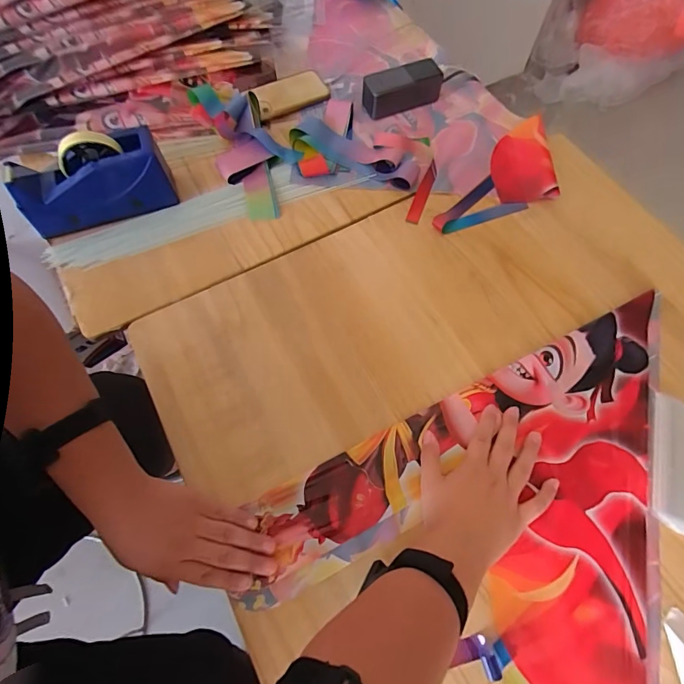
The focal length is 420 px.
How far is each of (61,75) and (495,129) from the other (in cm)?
70.3

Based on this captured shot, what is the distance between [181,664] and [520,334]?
0.542m

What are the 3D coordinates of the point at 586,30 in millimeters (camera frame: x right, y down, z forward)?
(827, -1055, 1423)

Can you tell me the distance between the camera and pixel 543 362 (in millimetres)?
540

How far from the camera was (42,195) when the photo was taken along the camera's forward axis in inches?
21.50

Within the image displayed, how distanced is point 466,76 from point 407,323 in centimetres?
50.1

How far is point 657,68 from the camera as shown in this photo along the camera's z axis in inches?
55.21

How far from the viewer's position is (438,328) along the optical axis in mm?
566

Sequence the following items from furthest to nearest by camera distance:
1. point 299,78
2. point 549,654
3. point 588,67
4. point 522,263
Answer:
point 588,67
point 299,78
point 522,263
point 549,654

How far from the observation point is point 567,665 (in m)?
0.419

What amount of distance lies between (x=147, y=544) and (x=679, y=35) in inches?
78.16

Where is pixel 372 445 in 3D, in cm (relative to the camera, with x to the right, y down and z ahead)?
(3.6, 12.2, 50.0)

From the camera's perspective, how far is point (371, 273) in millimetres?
607

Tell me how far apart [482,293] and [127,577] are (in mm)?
945

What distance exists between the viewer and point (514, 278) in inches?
23.46

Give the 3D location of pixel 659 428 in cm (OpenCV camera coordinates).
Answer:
(37.9, 10.3, 50.9)

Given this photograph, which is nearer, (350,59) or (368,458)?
(368,458)

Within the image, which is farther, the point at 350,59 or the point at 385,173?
the point at 350,59

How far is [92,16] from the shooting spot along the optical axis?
667 millimetres

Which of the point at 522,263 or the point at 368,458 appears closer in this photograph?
the point at 368,458

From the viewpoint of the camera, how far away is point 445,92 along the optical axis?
745 millimetres

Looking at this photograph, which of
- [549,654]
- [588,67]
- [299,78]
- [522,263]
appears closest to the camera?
[549,654]

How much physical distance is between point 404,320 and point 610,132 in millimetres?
1348
